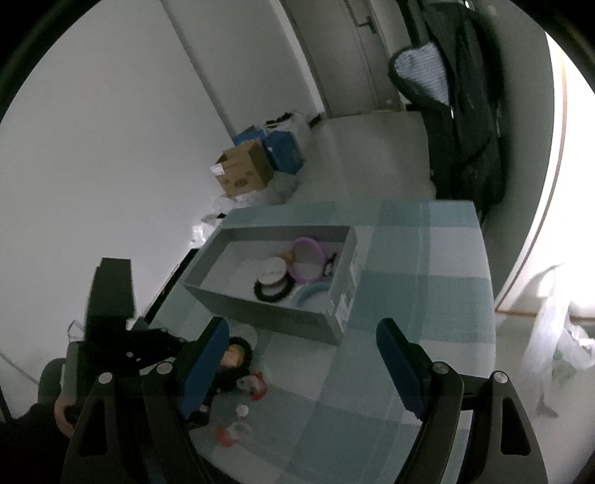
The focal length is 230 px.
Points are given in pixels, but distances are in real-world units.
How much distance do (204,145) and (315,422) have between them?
1322 millimetres

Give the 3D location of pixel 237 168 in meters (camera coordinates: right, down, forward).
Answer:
(-0.337, -0.455, 1.069)

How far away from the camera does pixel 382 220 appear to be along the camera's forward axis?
29.2cm

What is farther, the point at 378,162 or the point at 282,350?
the point at 378,162

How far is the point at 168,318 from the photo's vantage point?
11.65 inches

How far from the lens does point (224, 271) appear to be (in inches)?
11.73

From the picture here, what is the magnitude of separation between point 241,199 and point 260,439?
1.14 meters

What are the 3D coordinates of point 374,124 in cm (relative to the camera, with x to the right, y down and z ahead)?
(61.4, -117.3, 169.1)

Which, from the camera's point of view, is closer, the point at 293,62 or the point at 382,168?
the point at 382,168

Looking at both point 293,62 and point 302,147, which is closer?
point 302,147

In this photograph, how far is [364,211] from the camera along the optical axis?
12.44 inches

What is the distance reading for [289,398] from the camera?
0.18 m

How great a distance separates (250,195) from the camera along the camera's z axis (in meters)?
1.15

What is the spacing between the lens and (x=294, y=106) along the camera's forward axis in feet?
5.82

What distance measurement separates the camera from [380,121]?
169.7 cm

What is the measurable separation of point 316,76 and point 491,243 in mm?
2343

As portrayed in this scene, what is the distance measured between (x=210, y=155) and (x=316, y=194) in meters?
0.65
